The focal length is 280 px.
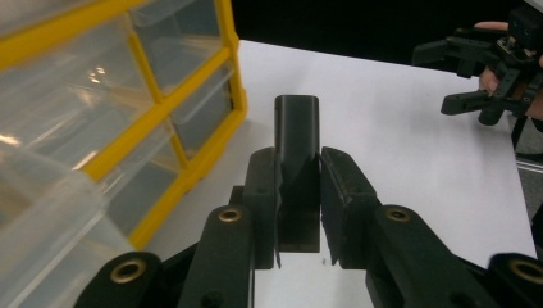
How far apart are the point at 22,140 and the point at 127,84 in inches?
3.19

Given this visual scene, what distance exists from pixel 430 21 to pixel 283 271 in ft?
2.418

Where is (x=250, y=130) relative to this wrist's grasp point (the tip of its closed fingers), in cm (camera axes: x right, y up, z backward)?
(-4.1, 4.2, -29.4)

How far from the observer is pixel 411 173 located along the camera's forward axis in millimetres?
347

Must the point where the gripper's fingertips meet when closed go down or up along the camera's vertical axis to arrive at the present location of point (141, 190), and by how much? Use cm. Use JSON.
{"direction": "down", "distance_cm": 2.8}

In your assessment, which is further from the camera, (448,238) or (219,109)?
(219,109)

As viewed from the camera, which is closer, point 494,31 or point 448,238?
point 448,238

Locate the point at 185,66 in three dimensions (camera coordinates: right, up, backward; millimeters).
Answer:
(-86, 87, -275)

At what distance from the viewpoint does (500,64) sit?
0.307 meters

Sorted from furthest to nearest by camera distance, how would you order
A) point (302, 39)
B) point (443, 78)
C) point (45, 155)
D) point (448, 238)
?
point (302, 39)
point (443, 78)
point (448, 238)
point (45, 155)

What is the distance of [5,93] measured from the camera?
0.480 ft

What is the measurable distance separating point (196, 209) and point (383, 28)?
0.714 m

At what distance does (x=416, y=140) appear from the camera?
38.6cm

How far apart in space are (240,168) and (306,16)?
0.642 meters

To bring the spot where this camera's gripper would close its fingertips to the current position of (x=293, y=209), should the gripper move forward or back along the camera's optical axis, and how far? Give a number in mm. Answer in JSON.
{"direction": "back", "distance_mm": 23}

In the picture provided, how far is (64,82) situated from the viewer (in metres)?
0.175

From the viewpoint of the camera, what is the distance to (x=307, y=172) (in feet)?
0.308

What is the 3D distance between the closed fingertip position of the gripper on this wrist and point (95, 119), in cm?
17.0

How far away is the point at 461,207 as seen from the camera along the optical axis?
1.028ft

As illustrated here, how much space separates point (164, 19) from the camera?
236mm

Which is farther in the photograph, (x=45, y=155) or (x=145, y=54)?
(x=145, y=54)

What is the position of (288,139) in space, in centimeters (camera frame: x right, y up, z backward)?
(0.6, 0.5, -9.5)

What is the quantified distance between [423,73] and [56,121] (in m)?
0.533

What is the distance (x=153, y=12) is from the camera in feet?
0.698

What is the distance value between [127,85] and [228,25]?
14.9cm

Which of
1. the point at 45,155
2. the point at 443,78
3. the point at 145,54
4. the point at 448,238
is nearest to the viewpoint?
the point at 45,155

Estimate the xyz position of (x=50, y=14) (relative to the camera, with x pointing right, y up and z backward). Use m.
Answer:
(-0.125, 0.079, -0.156)
